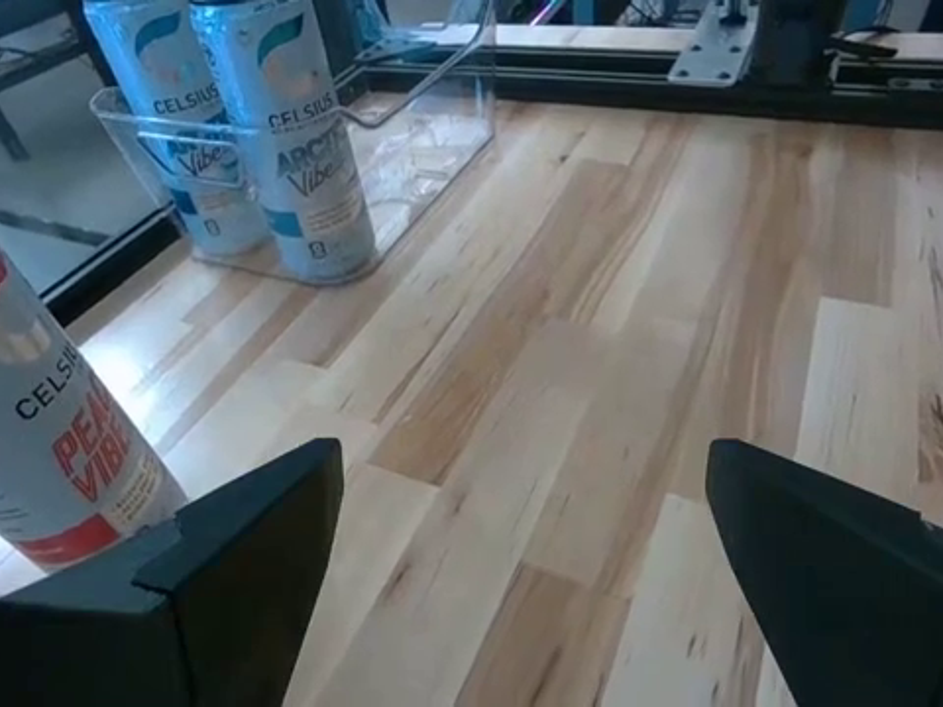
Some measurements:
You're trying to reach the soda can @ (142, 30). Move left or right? left
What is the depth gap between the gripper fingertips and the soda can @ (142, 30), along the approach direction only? roughly 26.2cm
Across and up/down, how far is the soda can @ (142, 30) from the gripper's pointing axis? left: 18.1cm / up: 10.3cm
